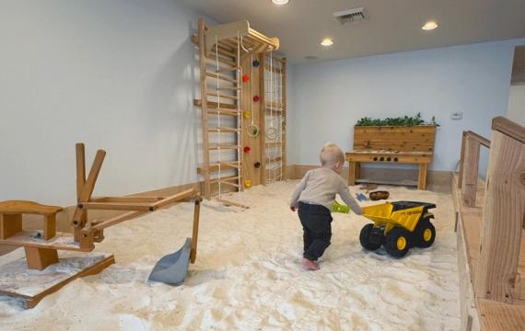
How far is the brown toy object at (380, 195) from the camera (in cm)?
383.8
